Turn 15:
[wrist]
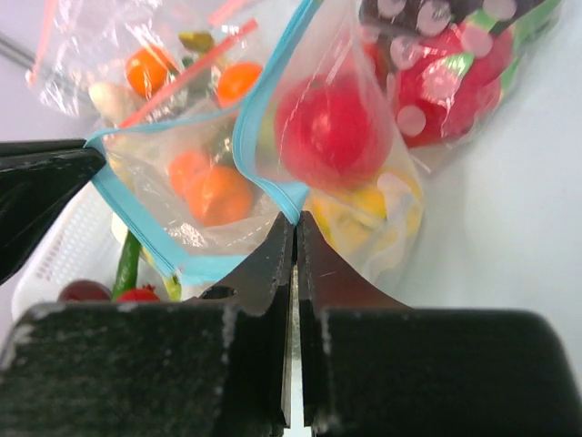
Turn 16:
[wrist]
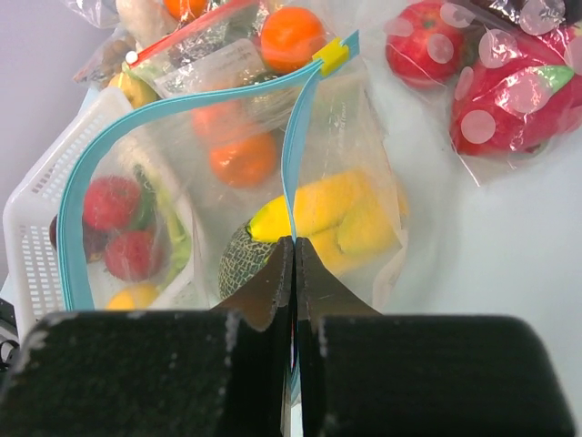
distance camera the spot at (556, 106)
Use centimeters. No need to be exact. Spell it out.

twenty-three centimetres

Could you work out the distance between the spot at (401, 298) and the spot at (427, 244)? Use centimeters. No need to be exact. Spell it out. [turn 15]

six centimetres

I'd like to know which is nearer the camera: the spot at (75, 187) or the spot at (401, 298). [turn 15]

the spot at (75, 187)

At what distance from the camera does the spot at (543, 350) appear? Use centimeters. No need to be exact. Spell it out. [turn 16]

three centimetres

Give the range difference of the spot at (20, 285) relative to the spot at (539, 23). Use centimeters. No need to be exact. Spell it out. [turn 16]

twenty-one centimetres

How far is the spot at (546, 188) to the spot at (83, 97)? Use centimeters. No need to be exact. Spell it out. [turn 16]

eighty-seven centimetres

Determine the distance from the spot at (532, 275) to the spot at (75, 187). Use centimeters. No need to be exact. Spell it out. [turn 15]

thirty-three centimetres

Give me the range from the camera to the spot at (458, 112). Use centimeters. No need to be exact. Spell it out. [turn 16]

twenty-six centimetres

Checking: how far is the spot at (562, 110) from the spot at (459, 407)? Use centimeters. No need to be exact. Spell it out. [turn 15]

forty centimetres

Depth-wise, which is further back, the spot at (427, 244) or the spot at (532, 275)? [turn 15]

the spot at (427, 244)

